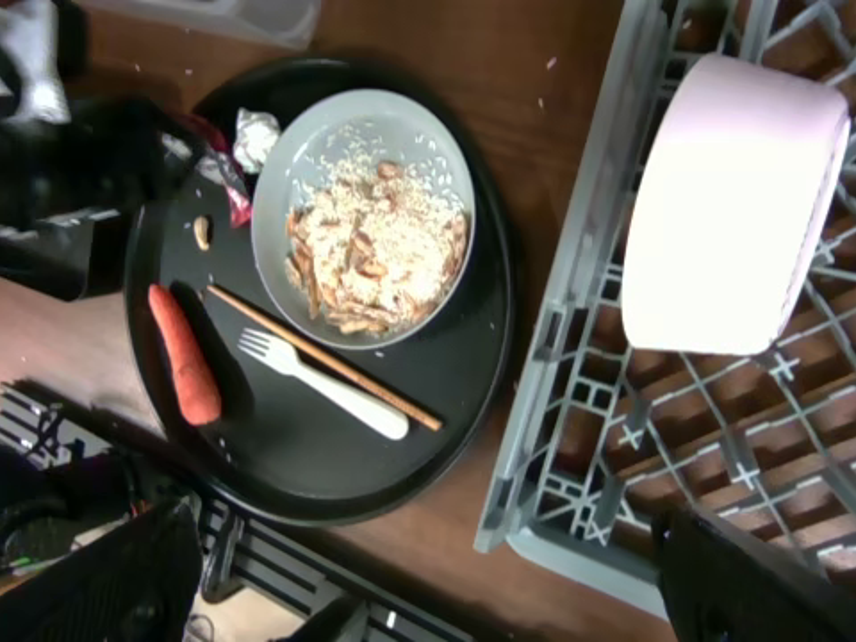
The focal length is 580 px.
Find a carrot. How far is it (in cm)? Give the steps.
Pixel: (195, 386)
Edges: (166, 291), (206, 422)
Apparent span = sqrt((206 - 166)**2 + (422 - 291)**2) = 137 px
Real span ~ 12.3 cm
Depth = focal length * real span / apparent span = 580 * 12.3 / 137 = 52.1 cm
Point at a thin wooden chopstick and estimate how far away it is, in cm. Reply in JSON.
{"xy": [305, 346], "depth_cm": 46.3}
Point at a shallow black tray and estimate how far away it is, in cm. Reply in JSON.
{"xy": [314, 471], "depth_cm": 46.8}
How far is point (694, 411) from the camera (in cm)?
35.1
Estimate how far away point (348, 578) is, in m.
0.443
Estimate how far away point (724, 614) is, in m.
0.077
